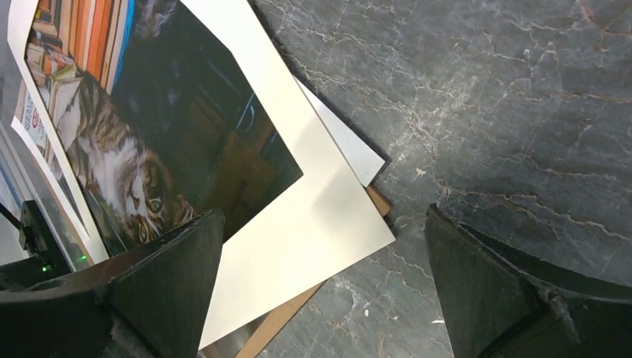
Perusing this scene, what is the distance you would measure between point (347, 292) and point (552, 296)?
0.423ft

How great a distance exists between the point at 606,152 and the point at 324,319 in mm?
148

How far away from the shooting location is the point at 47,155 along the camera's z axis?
16.05 inches

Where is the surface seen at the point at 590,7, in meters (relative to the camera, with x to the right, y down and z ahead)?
(0.084, -0.053, 0.108)

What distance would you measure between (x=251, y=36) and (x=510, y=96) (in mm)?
131

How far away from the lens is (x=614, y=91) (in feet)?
0.356

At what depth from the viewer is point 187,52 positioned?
0.755ft

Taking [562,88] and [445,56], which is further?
[445,56]

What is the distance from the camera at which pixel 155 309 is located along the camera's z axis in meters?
0.092

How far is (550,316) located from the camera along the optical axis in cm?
6.5

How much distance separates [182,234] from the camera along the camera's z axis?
113 mm

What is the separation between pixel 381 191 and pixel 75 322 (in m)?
0.124

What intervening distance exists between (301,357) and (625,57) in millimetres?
204

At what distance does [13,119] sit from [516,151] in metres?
0.558

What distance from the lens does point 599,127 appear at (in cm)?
11.2

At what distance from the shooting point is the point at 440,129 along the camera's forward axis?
0.143 meters

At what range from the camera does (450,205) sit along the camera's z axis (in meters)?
0.146

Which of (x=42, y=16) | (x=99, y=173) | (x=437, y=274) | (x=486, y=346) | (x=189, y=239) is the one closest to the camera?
(x=486, y=346)

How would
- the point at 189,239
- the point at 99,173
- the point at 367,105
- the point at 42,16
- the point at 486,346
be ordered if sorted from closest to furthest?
the point at 486,346, the point at 189,239, the point at 367,105, the point at 99,173, the point at 42,16

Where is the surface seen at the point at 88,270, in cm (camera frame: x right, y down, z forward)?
(-5.2, 2.1, 8.6)

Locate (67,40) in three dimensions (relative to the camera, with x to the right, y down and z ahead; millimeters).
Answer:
(-223, -124, 333)

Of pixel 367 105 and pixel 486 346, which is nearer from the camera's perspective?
pixel 486 346

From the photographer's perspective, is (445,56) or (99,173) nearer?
(445,56)
